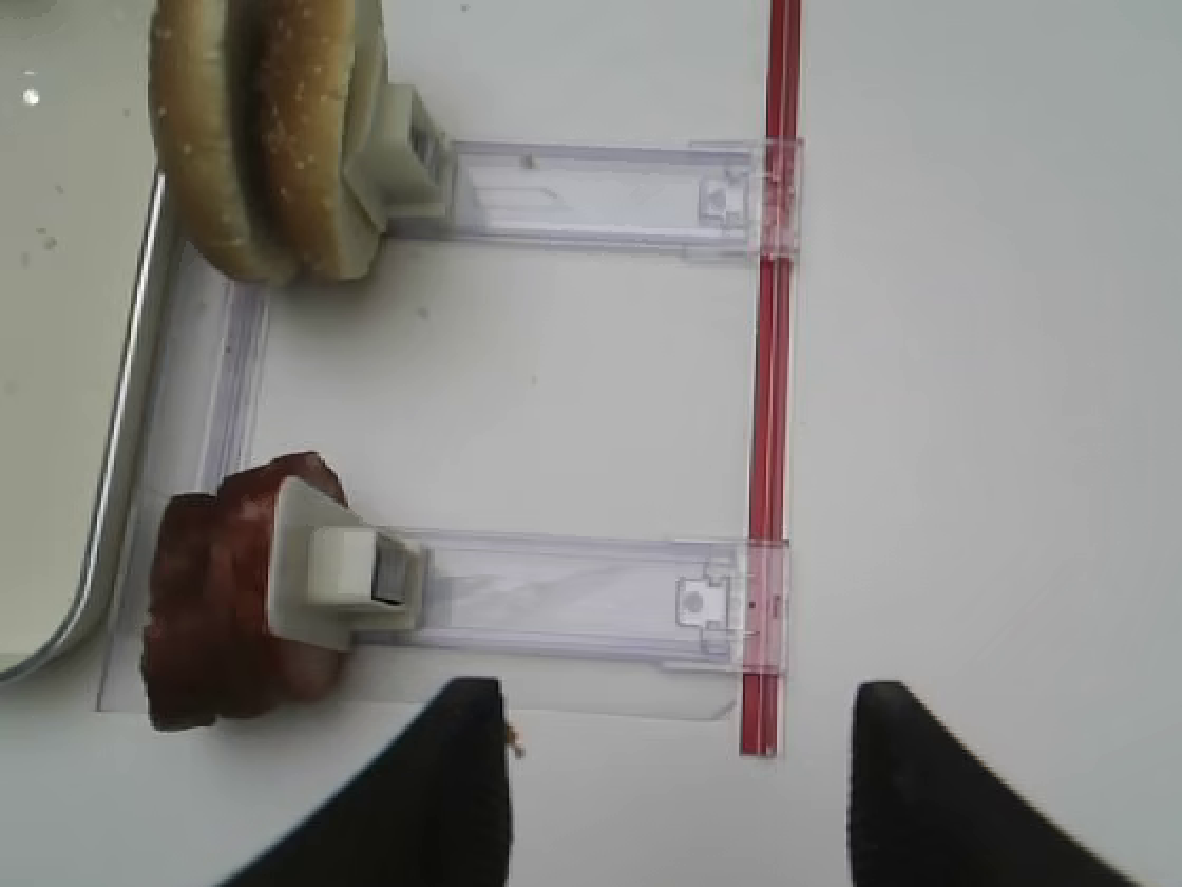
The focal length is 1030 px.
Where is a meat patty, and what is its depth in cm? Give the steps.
Position in the image: (214, 664)
Opposite edges: (241, 715), (245, 470)
Size in pixels = √((245 − 241)² + (715 − 470)²) = 245 px
Actual size ≈ 6.0 cm
Distance = focal length × actual size / size in pixels = 1030 × 6.0 / 245 = 25.2 cm
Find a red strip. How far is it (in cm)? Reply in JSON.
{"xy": [767, 433], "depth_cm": 31.1}
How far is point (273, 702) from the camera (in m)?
0.260
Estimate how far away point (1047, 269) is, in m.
0.322
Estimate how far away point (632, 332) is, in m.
0.320
